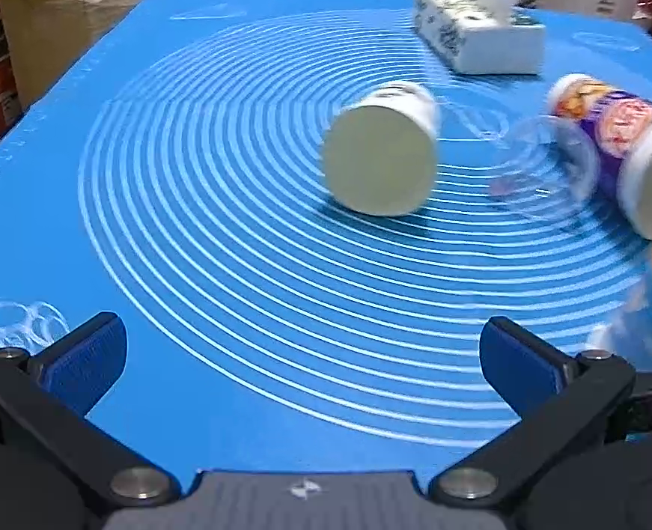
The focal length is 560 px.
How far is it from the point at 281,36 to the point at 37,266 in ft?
1.209

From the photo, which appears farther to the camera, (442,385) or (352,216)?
(352,216)

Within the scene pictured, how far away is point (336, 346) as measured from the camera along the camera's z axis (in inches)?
10.12

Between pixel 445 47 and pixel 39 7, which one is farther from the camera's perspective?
pixel 39 7

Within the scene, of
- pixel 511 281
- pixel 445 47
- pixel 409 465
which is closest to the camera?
pixel 409 465

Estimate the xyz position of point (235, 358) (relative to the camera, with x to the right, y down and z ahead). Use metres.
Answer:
(-0.040, 0.043, 0.249)

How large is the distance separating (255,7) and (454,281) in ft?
1.540

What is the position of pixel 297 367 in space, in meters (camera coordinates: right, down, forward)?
(-0.012, 0.046, 0.247)

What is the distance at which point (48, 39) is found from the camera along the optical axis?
3.272ft

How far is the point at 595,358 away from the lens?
0.339 feet

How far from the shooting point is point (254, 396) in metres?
0.235

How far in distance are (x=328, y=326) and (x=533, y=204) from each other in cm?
16.5

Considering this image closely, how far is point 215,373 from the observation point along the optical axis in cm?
24.2

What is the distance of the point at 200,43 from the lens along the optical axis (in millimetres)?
524

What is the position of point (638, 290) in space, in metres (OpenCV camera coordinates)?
(0.136, 0.015, 0.217)

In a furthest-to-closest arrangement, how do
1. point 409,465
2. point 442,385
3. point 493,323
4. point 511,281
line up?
point 511,281 > point 442,385 > point 409,465 > point 493,323

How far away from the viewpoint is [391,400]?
0.236m

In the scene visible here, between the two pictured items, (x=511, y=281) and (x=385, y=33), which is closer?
(x=511, y=281)

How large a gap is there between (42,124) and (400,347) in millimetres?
329

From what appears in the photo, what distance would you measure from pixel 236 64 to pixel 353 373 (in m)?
0.345

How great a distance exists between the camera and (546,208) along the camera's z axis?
33.7 cm

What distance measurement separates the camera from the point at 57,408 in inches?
3.00

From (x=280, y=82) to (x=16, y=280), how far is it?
28.1 centimetres
